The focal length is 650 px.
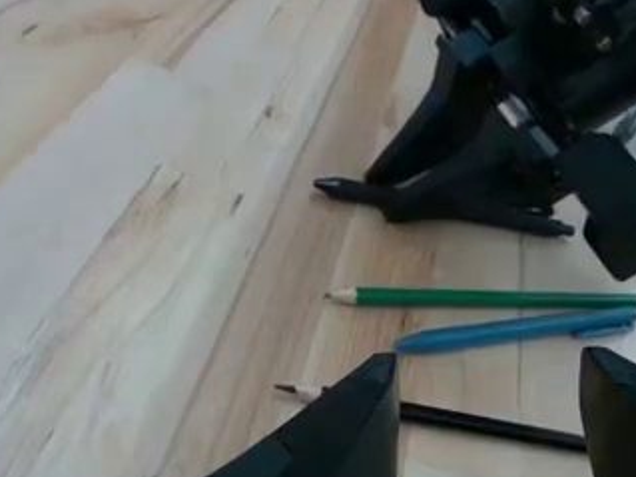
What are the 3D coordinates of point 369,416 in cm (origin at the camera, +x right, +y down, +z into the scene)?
(0.6, 2.2, 7.8)

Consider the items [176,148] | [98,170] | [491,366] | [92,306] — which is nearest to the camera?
[92,306]

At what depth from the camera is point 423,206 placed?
30.7cm

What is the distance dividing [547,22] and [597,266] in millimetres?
152

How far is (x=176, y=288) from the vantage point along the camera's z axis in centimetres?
25.6

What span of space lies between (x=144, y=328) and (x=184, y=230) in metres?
0.05

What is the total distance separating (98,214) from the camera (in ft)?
0.90

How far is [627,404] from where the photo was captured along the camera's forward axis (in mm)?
78

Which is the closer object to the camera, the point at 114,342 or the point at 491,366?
the point at 114,342

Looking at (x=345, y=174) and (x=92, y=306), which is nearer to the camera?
(x=92, y=306)

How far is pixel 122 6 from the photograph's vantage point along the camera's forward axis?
0.39m

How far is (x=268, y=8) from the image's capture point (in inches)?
17.34

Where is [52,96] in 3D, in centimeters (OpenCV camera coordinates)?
(-11.7, -6.3, 31.7)

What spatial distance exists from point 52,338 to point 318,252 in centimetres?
11.0

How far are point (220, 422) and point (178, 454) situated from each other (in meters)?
0.02

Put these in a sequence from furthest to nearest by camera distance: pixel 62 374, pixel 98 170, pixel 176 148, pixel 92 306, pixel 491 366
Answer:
1. pixel 176 148
2. pixel 98 170
3. pixel 491 366
4. pixel 92 306
5. pixel 62 374

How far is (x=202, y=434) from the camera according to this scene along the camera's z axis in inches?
8.50

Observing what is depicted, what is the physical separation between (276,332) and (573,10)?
16.7 cm

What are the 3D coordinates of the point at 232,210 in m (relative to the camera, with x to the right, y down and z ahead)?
(-0.036, -0.012, 0.295)

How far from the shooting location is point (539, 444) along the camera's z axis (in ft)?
0.80

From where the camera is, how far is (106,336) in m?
0.23

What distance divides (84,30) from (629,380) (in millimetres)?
346

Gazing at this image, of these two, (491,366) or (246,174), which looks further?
(246,174)
